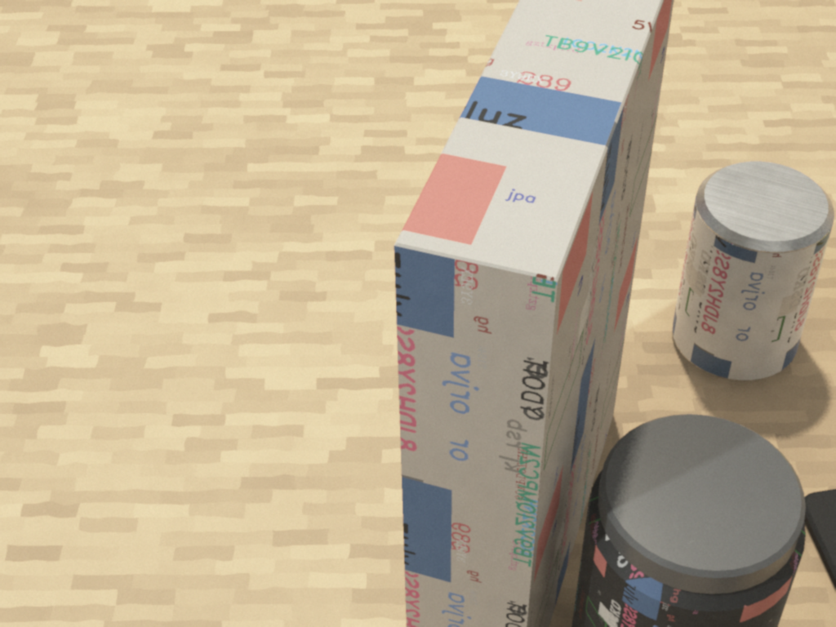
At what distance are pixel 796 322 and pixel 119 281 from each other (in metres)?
0.412

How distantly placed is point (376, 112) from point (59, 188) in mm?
229

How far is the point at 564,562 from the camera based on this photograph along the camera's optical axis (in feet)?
2.175

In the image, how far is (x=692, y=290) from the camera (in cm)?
74.8

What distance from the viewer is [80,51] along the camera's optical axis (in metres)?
1.016

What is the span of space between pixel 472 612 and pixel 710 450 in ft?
0.397

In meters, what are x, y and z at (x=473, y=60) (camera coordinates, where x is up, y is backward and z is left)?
(0.191, -1.002, -0.042)

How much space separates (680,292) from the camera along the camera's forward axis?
770mm

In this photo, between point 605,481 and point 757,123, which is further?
point 757,123

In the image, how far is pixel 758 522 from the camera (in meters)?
0.523

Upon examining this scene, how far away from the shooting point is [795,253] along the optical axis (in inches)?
27.50

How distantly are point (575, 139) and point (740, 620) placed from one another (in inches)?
8.16

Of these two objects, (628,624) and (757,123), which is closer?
(628,624)

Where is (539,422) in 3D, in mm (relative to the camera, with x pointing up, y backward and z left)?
(-38, -462, -42)

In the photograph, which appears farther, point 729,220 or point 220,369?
point 220,369

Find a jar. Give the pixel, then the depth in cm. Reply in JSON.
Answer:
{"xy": [691, 529], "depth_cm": 52.1}

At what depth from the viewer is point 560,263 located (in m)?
0.417

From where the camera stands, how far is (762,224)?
70.5cm
